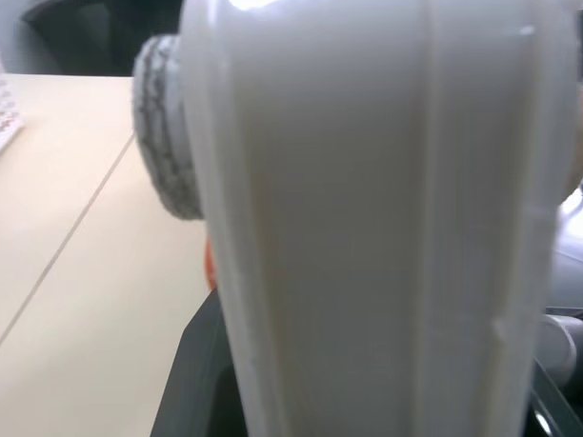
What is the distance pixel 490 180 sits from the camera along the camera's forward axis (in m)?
0.055

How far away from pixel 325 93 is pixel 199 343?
4.9 centimetres

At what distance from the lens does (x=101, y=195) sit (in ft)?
1.551

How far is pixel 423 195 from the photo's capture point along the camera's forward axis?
56mm

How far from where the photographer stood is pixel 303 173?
0.055 metres

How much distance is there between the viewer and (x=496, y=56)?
5.1cm

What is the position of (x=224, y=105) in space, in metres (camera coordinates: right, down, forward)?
(-0.009, -0.016, 0.052)

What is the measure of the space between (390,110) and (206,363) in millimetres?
52

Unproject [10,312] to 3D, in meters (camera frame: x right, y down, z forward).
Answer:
(-0.261, 0.088, 0.342)

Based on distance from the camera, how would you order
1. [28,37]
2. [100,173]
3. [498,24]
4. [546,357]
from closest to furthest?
[498,24]
[546,357]
[100,173]
[28,37]

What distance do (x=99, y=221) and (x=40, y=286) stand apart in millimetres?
99

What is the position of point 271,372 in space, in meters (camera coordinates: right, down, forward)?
(-0.003, 0.025, 0.061)

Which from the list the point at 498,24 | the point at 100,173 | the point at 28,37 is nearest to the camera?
the point at 498,24

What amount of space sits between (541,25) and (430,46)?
0.014 metres

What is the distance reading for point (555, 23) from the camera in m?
0.049

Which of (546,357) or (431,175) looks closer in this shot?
(431,175)

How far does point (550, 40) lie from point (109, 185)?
0.520m

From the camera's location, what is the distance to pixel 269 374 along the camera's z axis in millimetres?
61

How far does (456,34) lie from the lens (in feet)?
0.166

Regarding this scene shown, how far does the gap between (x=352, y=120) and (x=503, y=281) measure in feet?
0.110

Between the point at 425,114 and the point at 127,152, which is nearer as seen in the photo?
the point at 425,114

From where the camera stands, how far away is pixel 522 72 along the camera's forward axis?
0.051m
